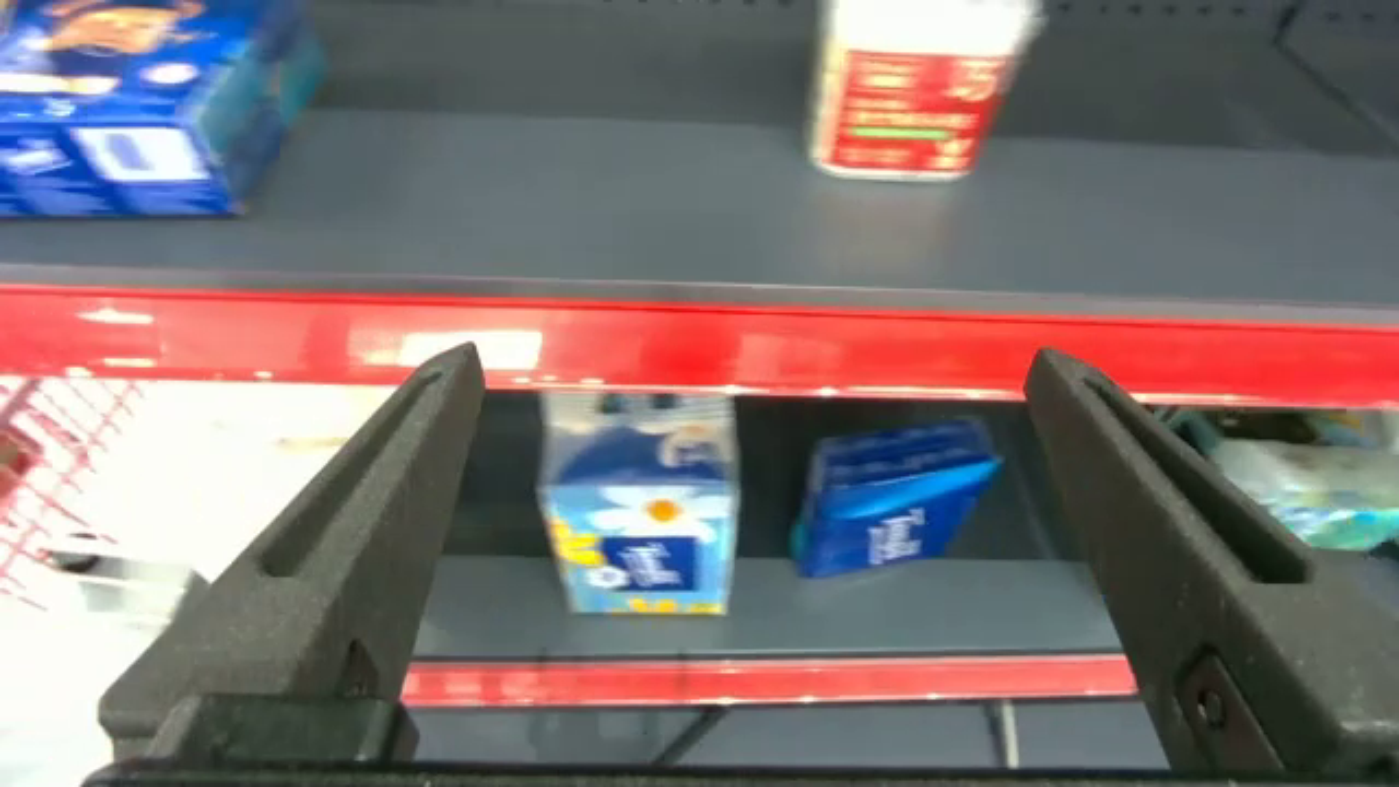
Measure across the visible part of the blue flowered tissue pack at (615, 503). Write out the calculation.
True size: about 13.6 cm
Endpoints: (543, 503), (737, 503)
Size in pixels = 737 - 543 = 194 px
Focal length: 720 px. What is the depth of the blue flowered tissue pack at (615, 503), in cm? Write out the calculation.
Distance = focal length * true size / size in pixels = 720 * 13.6 / 194 = 50.5 cm
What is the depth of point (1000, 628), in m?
0.640
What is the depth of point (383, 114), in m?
0.387
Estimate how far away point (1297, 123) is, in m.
0.422
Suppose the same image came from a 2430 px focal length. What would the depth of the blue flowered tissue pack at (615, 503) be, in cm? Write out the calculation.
Distance = focal length * true size / size in pixels = 2430 * 13.6 / 194 = 170.4 cm
